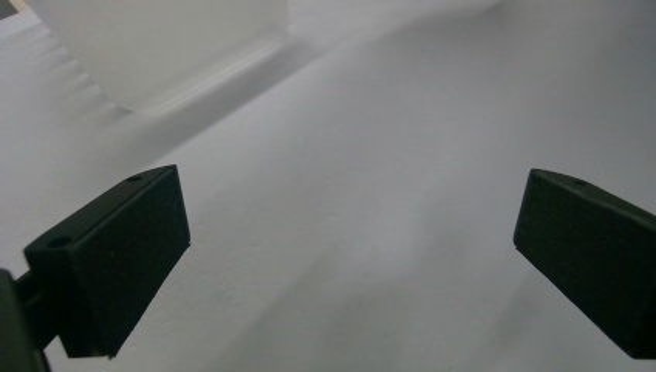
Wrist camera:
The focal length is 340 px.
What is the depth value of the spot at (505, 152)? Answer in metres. 0.169 m
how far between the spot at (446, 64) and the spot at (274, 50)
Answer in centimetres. 11.9 cm
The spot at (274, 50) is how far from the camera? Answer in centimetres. 24.0 cm
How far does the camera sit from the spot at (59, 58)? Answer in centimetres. 25.8 cm
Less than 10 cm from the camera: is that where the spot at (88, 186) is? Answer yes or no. no
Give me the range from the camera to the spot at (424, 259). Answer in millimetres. 140 mm
